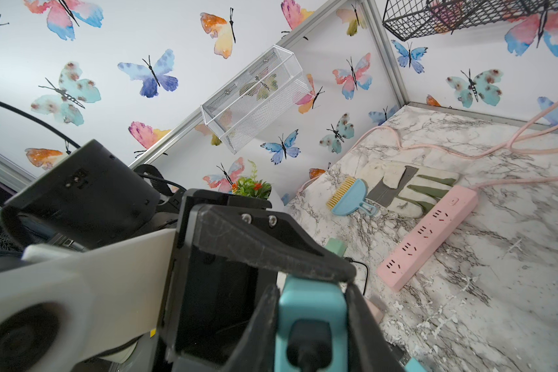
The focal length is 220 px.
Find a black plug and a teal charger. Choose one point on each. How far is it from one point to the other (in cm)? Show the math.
Black plug: pixel (308, 347), depth: about 6.4 cm
Teal charger: pixel (311, 305), depth: about 7.5 cm
Difference across the image: about 0.6 cm
Depth difference = 7.5 - 6.4 = 1.1 cm
Straight-line distance = sqrt(difference across the image^2 + depth difference^2) = sqrt(0.6^2 + 1.1^2) = 1.3 cm
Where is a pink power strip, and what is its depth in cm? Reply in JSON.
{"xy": [429, 237], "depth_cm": 39.5}
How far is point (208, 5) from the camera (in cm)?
58.4
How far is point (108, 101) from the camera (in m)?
0.592
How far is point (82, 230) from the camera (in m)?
0.130
